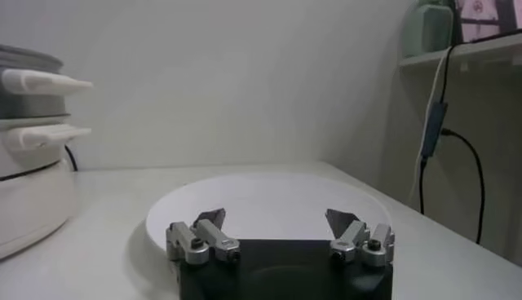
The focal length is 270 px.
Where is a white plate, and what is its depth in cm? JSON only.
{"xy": [276, 205], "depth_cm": 43.6}
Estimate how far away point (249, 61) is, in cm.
67.0
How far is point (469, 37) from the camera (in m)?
0.714
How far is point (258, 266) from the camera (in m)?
0.139
